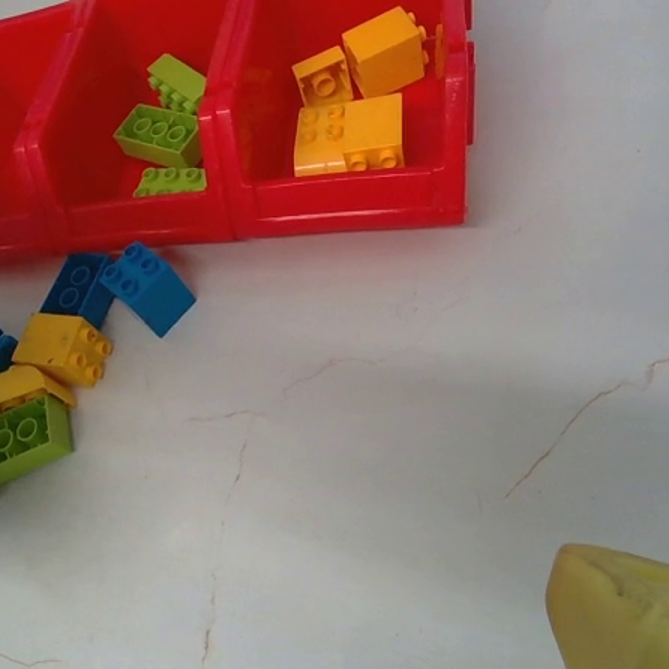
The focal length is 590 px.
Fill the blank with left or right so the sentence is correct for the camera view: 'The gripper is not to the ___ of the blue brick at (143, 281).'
left
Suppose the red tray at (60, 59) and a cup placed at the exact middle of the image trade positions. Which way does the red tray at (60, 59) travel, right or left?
right
